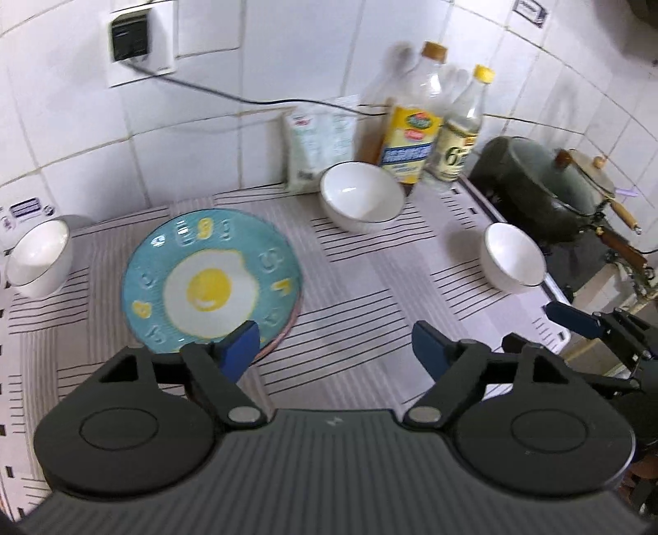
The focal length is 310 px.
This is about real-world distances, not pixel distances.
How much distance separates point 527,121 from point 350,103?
484 millimetres

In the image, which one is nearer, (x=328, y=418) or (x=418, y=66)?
(x=328, y=418)

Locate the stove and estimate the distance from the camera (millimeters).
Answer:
[579, 264], 592 millimeters

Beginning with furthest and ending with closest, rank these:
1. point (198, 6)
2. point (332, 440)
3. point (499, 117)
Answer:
1. point (499, 117)
2. point (198, 6)
3. point (332, 440)

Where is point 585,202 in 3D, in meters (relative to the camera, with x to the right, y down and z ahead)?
(0.523, -0.110, 0.472)

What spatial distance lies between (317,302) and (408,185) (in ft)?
0.821

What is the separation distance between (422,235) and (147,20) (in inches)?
18.55

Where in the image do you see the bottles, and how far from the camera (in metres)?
(411, 137), 0.413 metres

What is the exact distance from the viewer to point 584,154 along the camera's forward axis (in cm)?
74.8

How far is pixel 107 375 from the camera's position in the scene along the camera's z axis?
65mm

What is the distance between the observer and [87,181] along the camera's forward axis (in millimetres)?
315

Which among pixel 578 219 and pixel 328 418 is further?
pixel 578 219

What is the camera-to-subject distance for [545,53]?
1.380ft

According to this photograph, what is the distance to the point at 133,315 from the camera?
26.9cm

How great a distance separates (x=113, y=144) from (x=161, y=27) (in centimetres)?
16.0

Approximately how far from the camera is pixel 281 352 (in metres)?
0.324

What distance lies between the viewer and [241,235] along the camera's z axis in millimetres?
358

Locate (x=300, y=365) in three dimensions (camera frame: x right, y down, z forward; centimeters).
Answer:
(-3.4, 11.8, 31.9)

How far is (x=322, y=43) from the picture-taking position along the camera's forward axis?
0.319m
